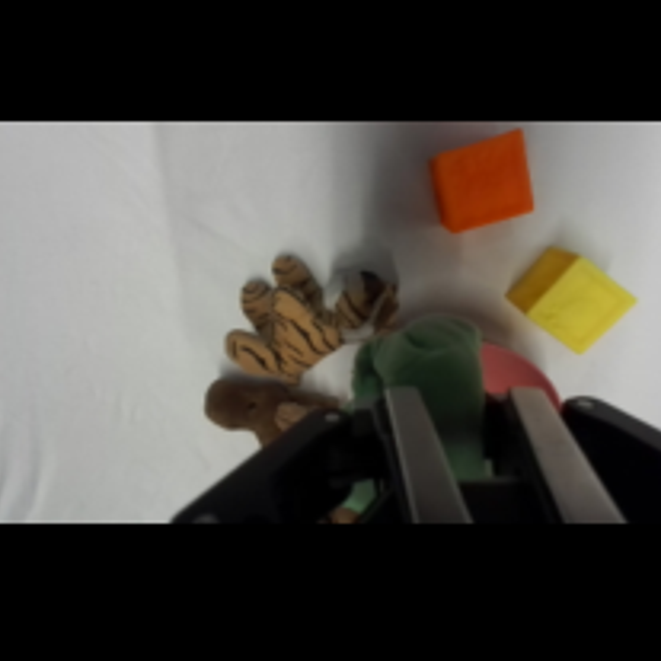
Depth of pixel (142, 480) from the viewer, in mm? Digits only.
444
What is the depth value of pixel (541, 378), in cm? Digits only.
29.4
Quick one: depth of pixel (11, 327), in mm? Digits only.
395
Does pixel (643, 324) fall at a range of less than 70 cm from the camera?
Yes.
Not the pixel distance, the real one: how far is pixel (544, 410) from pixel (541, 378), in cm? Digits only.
21.9
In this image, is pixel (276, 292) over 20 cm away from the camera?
Yes.
